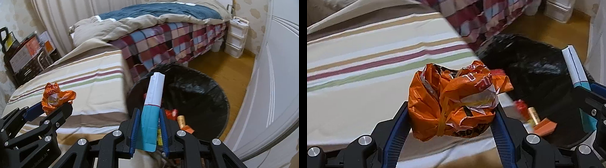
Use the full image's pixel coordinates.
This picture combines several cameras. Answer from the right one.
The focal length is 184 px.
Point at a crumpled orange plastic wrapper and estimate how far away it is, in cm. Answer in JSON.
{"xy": [453, 97], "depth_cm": 9.3}
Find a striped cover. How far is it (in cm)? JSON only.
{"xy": [327, 85], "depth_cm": 21.6}
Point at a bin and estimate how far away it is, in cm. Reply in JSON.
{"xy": [531, 67], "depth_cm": 39.8}
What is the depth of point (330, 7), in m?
0.489
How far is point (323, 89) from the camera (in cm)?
21.1
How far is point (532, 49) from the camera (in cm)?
39.8
